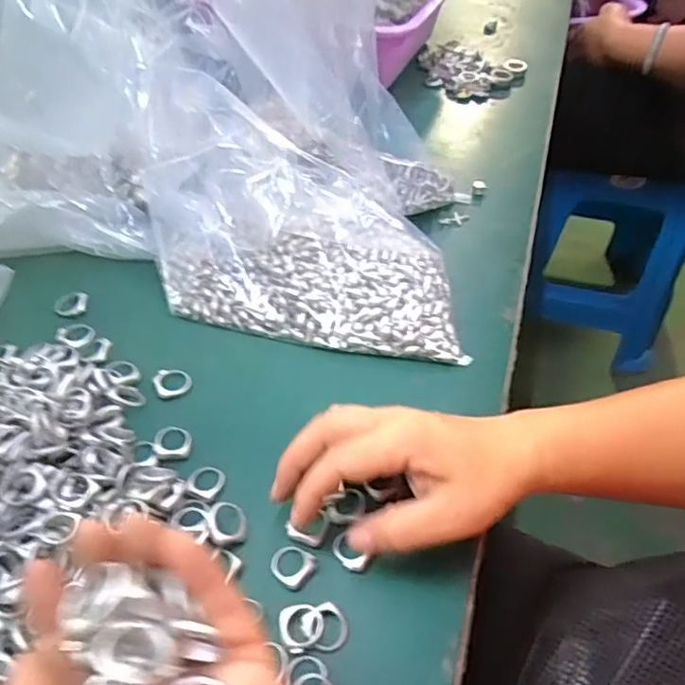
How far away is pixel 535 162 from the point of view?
1.803ft

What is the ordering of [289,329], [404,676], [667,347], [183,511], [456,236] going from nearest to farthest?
1. [404,676]
2. [183,511]
3. [289,329]
4. [456,236]
5. [667,347]

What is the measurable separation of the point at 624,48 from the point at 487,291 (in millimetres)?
555

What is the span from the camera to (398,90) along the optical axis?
25.55 inches

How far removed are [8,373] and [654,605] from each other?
1.406ft

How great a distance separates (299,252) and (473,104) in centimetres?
30.9

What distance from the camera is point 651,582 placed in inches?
14.15

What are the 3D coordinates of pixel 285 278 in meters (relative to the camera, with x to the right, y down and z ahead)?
(-0.044, -0.049, 0.444)

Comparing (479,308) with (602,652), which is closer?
(602,652)

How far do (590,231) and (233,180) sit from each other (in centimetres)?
118.7

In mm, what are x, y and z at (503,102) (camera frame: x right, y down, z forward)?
(175, -261, 632)

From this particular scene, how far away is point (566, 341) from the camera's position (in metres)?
1.211

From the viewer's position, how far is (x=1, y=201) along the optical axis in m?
0.439

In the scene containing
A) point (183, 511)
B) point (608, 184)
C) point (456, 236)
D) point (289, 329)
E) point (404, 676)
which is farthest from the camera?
point (608, 184)

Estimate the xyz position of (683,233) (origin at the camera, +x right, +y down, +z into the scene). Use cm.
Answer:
(60.2, -19.3, 102.6)

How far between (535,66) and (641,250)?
92.0cm

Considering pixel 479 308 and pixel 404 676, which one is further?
pixel 479 308

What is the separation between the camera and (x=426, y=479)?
0.973 ft

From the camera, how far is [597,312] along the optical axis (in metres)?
1.165

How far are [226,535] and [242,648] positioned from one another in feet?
0.415

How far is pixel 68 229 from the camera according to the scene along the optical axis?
0.467 metres

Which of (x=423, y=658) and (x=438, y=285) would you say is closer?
(x=423, y=658)

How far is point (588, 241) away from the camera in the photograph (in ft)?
4.692
